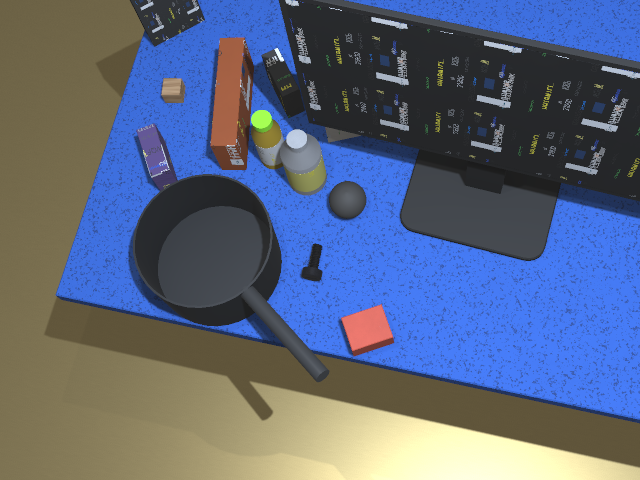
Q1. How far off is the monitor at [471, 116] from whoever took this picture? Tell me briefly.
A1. 1.15 metres.

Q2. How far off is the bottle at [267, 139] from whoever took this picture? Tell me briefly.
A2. 1.34 metres.

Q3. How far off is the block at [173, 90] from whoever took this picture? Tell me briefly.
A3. 1.47 metres.

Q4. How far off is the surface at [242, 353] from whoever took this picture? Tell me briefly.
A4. 2.27 metres.

